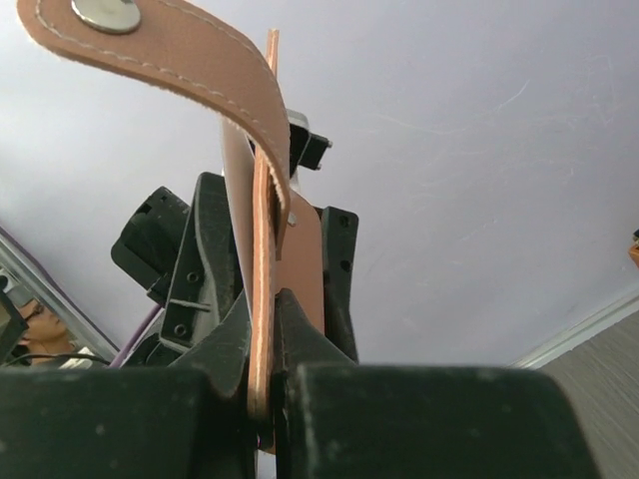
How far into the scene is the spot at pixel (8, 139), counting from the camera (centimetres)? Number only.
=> 59.7
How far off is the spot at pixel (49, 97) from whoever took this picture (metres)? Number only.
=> 0.580
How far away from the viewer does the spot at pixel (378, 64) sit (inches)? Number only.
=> 22.9
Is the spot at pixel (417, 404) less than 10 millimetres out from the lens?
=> Nope
